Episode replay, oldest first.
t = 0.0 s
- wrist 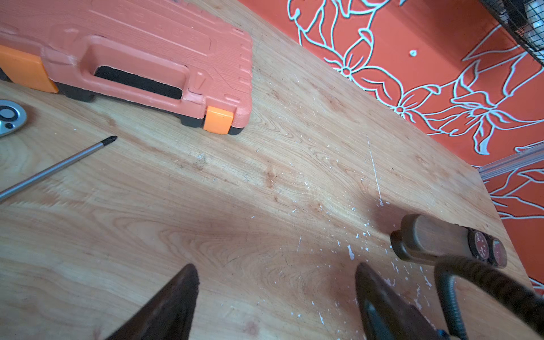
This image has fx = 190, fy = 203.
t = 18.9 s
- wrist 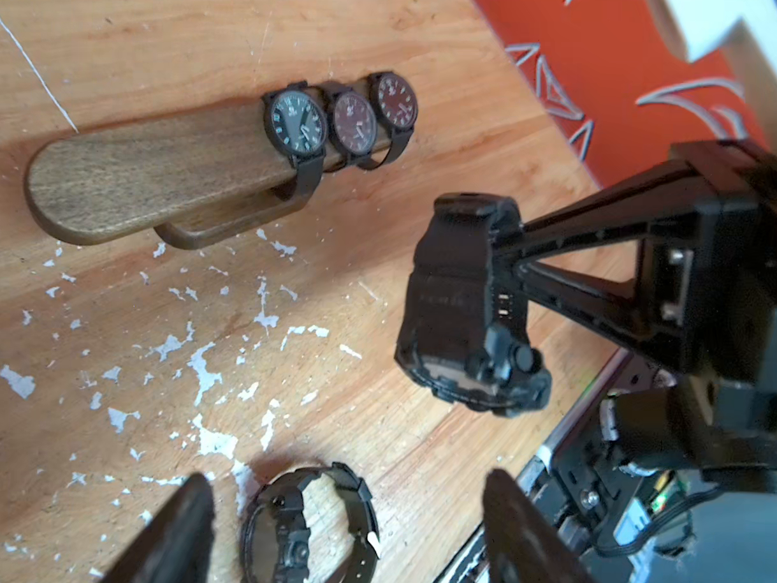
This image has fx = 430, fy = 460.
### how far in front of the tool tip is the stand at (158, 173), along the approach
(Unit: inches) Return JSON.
{"answer_in": 6.1}

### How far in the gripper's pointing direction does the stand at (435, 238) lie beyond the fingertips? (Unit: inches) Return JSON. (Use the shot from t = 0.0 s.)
{"answer_in": 5.2}

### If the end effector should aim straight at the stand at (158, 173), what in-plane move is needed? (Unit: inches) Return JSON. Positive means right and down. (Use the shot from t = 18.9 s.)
{"right_in": -3.8, "down_in": -0.8}

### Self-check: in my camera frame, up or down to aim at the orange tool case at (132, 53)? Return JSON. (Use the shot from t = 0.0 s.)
{"answer": "up"}

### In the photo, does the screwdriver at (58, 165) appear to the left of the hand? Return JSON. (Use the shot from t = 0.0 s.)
{"answer": true}

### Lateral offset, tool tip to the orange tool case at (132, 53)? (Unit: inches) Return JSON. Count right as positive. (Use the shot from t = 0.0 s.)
{"right_in": -6.2}

